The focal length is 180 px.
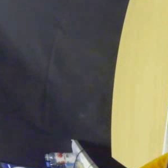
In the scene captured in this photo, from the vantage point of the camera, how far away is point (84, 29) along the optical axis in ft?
2.766

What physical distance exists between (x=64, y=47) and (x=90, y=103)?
0.330 meters

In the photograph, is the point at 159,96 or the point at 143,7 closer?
the point at 159,96

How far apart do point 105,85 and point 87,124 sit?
246 millimetres

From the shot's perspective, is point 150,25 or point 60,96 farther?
point 60,96

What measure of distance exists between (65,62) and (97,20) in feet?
0.865

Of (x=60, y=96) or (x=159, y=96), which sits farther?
(x=60, y=96)

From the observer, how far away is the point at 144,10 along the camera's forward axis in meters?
0.483

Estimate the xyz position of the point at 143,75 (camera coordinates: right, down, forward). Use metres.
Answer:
(0.137, -0.022, 0.397)

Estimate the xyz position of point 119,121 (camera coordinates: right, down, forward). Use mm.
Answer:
(91, 114, 483)

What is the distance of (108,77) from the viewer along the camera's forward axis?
89.8 cm

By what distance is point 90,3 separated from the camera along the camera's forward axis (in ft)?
2.682

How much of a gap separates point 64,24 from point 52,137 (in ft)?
2.028

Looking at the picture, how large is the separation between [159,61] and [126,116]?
18.2 cm

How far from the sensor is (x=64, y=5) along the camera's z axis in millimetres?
811

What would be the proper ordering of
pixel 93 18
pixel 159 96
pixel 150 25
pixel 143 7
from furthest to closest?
pixel 93 18 → pixel 143 7 → pixel 150 25 → pixel 159 96

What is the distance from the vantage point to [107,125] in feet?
3.098

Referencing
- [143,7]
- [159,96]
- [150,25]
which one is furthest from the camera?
[143,7]

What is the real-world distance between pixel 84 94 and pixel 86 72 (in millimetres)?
116

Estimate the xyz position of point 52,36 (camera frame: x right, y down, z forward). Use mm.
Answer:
(-175, -242, 839)

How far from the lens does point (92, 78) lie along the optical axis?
89.1 centimetres

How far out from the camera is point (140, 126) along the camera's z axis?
0.373 meters

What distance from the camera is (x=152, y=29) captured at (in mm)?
408
